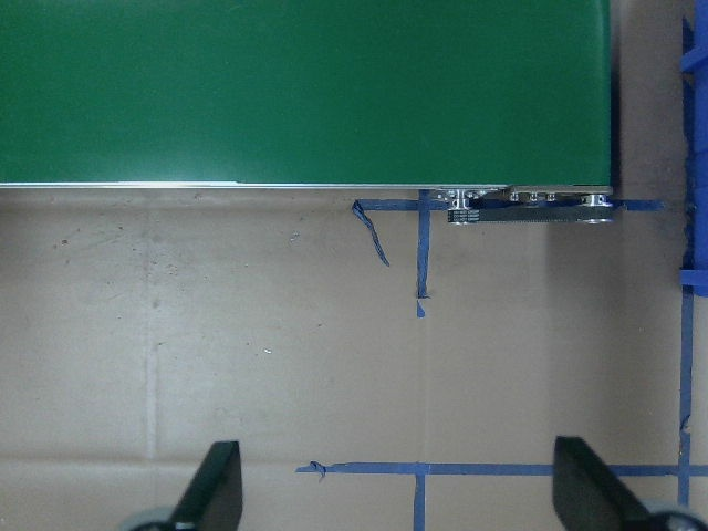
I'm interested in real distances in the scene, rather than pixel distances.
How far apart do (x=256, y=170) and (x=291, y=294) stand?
124 mm

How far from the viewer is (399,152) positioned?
39.7cm

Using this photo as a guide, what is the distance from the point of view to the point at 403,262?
468mm

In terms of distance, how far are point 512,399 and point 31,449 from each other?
1.467ft

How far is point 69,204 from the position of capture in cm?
47.2

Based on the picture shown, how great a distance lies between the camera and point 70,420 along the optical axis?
0.475 meters

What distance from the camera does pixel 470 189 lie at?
1.311ft

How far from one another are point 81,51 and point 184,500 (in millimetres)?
404

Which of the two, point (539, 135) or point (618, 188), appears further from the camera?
point (618, 188)

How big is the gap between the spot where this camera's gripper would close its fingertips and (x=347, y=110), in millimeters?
298

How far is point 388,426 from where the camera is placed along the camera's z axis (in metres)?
0.470

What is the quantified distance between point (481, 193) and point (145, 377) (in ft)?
1.117

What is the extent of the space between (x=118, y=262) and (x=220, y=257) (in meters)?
0.094

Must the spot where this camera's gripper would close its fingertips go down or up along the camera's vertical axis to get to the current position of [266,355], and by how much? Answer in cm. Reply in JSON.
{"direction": "down", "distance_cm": 2.5}

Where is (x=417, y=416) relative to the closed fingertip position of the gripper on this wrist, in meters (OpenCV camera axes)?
(0.044, 0.080, 0.309)

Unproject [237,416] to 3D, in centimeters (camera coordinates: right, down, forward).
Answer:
(-10.9, 13.9, 47.2)

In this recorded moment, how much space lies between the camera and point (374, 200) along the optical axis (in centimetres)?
46.7

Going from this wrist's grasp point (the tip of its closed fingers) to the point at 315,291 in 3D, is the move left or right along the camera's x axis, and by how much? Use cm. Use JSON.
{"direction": "left", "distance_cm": 4.9}

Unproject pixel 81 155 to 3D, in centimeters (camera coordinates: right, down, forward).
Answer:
(-21.5, -8.6, 40.2)

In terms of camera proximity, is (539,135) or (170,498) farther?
(170,498)

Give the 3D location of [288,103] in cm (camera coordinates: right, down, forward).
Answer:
(-5.3, -12.6, 39.9)

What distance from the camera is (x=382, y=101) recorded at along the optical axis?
397 millimetres

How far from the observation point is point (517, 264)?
18.35 inches

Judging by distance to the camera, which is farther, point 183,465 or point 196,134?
point 183,465

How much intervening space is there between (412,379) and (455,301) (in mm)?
82
